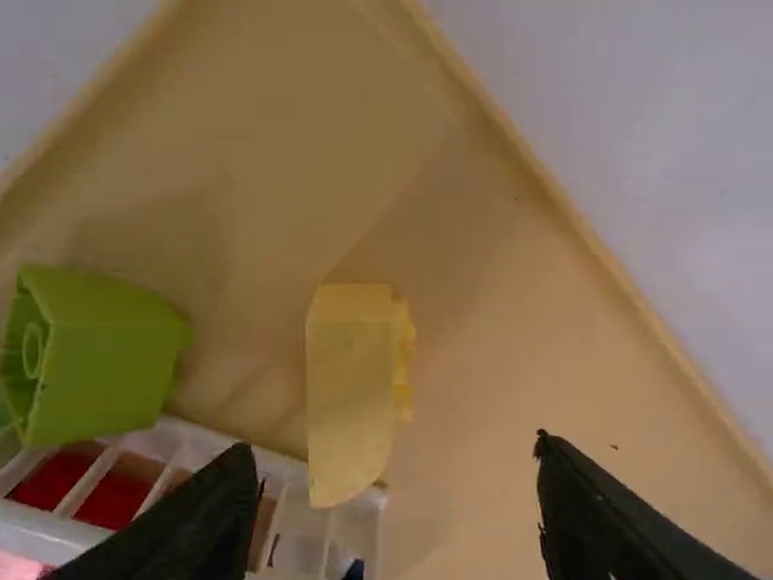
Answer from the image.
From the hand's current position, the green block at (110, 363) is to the left.
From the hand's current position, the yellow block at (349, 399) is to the left.
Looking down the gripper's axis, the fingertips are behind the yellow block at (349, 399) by 1.9 centimeters.
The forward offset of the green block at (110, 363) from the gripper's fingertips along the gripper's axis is 2.2 centimeters.
